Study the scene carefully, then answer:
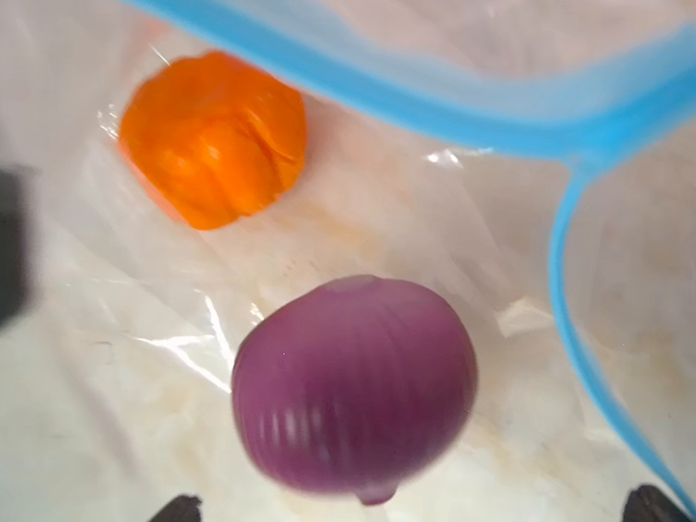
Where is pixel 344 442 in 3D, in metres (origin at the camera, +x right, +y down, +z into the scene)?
(0.000, 0.045, 0.140)

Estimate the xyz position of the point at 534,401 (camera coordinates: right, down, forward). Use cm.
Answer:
(7.8, 5.4, 20.5)

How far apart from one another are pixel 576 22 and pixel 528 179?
76mm

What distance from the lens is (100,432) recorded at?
27.7cm

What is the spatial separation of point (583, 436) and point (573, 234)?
7.7cm

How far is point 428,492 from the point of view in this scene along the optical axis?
21.5cm

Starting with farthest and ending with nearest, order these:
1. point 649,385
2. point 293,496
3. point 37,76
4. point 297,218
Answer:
1. point 37,76
2. point 297,218
3. point 293,496
4. point 649,385

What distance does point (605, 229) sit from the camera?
20.4 cm

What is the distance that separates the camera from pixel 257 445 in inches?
5.87

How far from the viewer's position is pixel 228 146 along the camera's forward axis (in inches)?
8.29

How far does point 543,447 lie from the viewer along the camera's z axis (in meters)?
0.201

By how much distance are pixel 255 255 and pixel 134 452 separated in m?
0.106

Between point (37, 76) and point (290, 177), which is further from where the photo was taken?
point (37, 76)

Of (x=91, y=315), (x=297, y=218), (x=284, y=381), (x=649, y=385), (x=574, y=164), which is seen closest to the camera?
(x=284, y=381)

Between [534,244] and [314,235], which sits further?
[314,235]

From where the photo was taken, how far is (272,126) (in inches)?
8.51

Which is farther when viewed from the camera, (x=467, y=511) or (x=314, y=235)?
(x=314, y=235)

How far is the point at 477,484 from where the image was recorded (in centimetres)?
20.8

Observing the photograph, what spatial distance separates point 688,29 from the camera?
0.667ft

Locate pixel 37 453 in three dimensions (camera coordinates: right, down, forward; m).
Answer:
(-0.155, 0.091, 0.289)

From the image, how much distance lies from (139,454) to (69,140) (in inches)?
6.92

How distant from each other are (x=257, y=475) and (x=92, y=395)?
0.101 m

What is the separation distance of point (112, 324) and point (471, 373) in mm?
204
